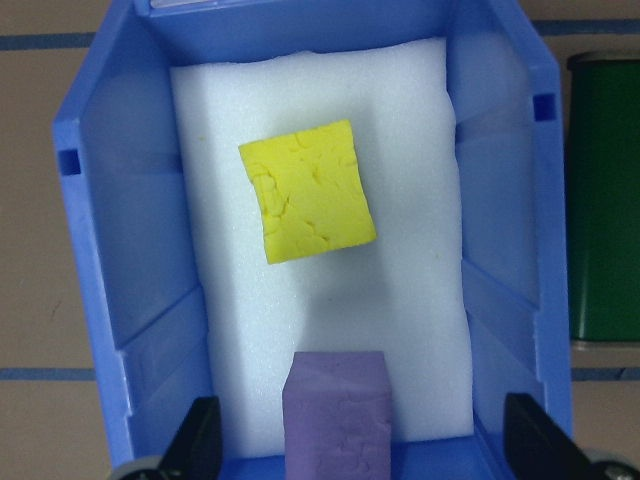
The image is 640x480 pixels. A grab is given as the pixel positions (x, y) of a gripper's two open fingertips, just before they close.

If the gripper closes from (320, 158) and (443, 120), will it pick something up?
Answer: No

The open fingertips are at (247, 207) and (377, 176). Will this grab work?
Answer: Yes

